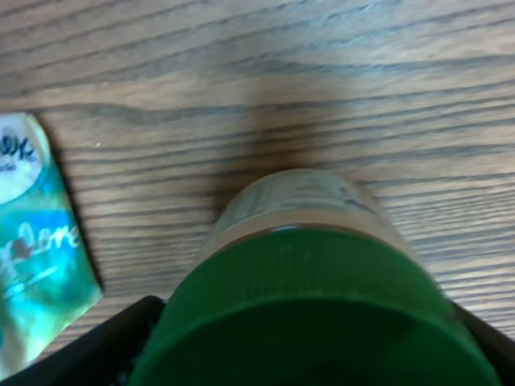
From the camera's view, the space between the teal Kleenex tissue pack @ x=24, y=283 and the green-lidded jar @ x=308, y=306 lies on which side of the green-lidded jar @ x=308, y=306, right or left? left
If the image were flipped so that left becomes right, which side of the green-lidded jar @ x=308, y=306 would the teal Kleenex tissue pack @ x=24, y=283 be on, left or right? right
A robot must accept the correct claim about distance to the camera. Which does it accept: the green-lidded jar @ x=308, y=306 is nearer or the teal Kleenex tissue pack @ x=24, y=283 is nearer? the green-lidded jar is nearer
